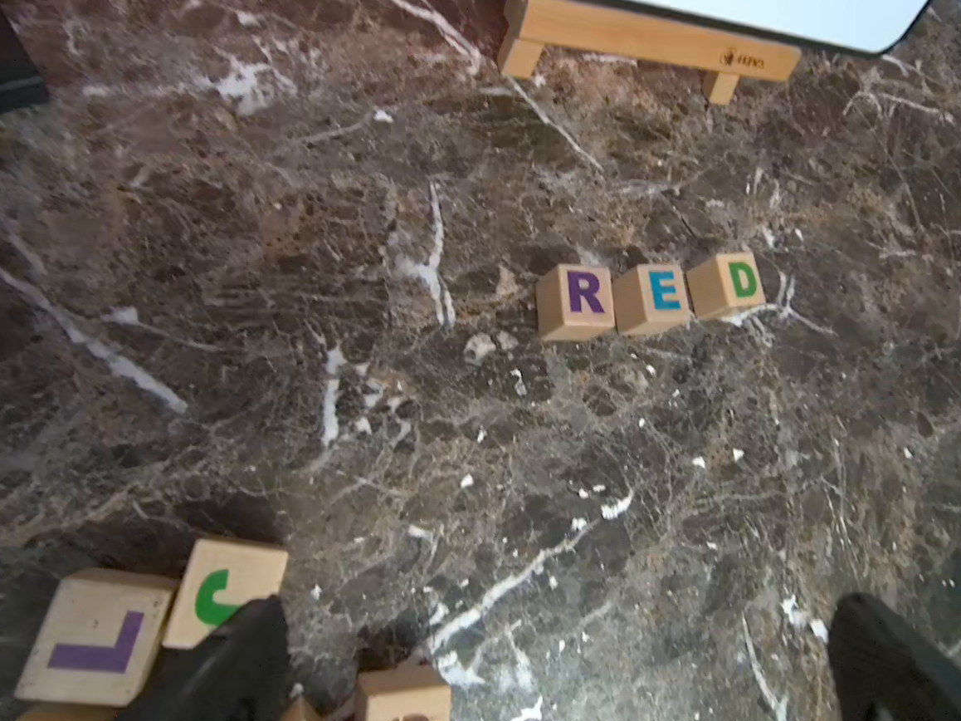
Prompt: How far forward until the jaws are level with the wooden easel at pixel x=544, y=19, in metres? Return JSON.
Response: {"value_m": 0.249}

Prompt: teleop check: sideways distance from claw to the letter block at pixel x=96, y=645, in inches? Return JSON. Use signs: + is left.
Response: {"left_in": 5.3}

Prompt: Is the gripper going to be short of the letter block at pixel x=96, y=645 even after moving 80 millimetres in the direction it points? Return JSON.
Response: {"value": false}

